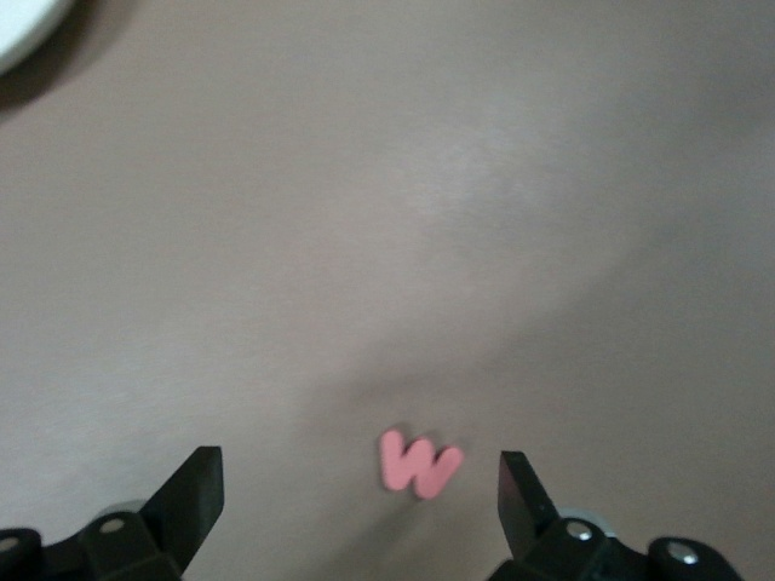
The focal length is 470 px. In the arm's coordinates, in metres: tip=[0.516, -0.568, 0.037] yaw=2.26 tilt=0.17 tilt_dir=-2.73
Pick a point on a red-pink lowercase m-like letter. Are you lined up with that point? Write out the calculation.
Red-pink lowercase m-like letter: at (405, 462)
Going straight down, the gripper lands at: (363, 443)
Offset right in the picture: about 0.018 m
Offset up in the picture: about -0.007 m
Picture right, in the arm's axes = (cos(yaw), sin(yaw)) = (cos(2.26), sin(2.26)) = (-0.636, 0.772)
Picture up, in the arm's axes = (-sin(yaw), cos(yaw)) = (-0.772, -0.636)
Move = offset right * picture right + offset up * picture up = 0.018 * (-0.636, 0.772) + (-0.007) * (-0.772, -0.636) = (-0.006, 0.018) m
Target = tip + move = (0.516, -0.568) + (-0.006, 0.018) = (0.510, -0.550) m
Length of the move = sqrt((-0.006)^2 + 0.018^2) = 0.019 m
Lined up (within 0.02 m)? 0.019 < 0.02, so yes
